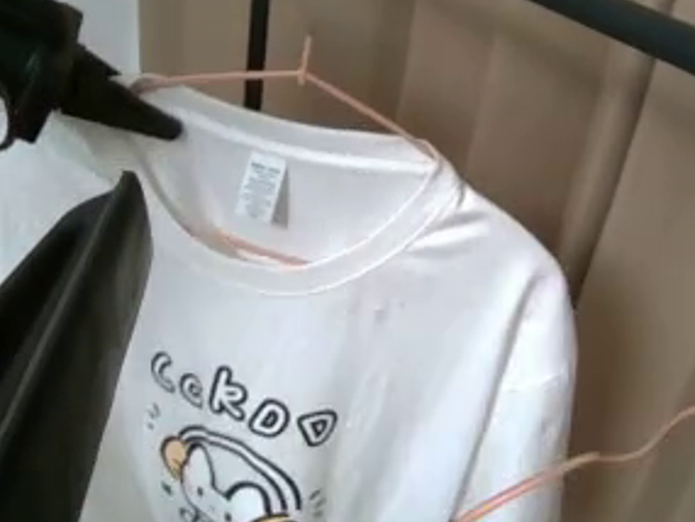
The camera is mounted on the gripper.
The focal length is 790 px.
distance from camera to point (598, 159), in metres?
roughly 0.771 m
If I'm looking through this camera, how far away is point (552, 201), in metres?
roughly 0.864 m
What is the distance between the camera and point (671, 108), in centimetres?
roughly 69.7 cm
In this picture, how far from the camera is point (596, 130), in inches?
roughly 30.6 in
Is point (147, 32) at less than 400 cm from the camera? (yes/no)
yes
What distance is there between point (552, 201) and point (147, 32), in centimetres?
roughly 110.9 cm
